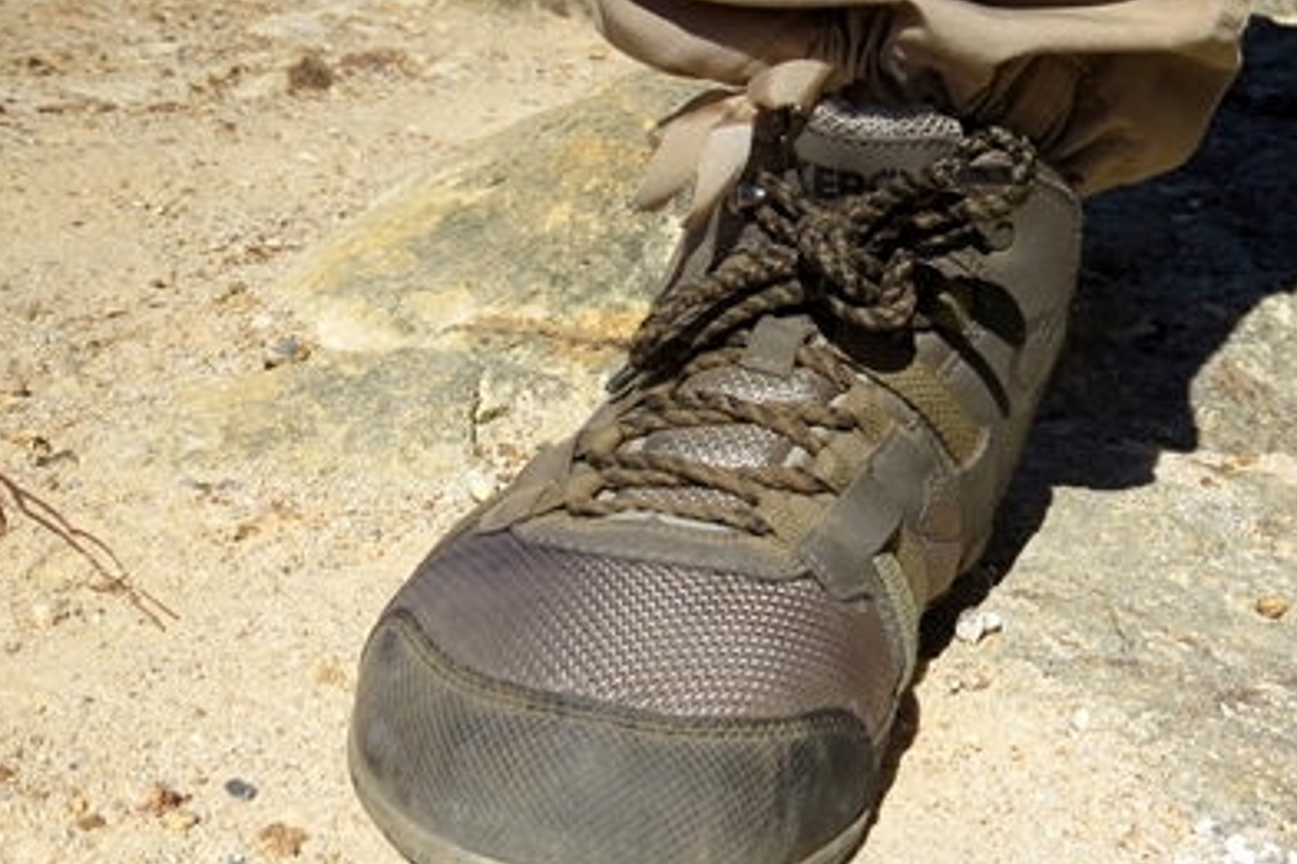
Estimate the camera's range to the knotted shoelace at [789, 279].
41.6 cm.

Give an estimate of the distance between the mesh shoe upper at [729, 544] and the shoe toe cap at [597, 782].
6.3 cm.

